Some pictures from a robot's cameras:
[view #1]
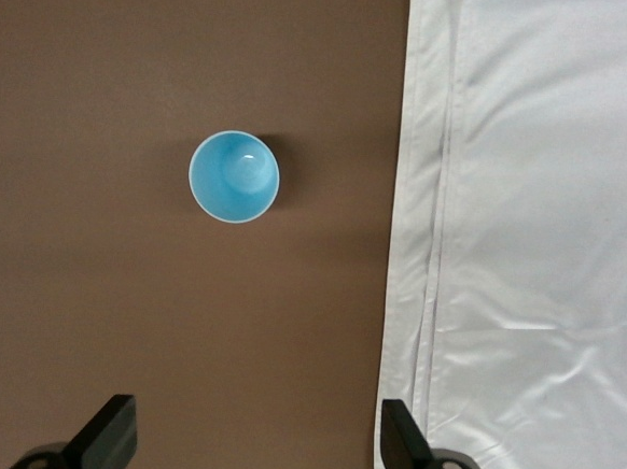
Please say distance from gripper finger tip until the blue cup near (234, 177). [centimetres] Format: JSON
{"answer_cm": 30.8}
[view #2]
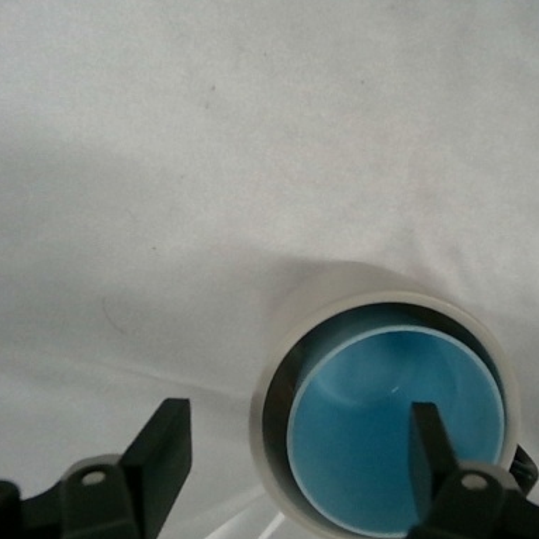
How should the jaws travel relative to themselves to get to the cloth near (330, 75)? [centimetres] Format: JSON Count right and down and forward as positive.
{"right_cm": 0.8, "down_cm": -12.8, "forward_cm": 10.3}
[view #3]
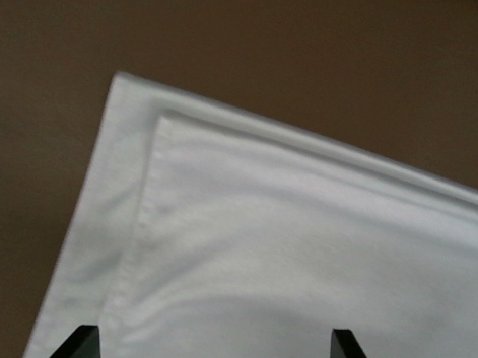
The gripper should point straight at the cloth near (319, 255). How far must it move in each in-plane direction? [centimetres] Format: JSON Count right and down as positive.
{"right_cm": 6.7, "down_cm": -1.0}
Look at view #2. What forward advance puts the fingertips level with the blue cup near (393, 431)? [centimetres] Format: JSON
{"answer_cm": 6.8}
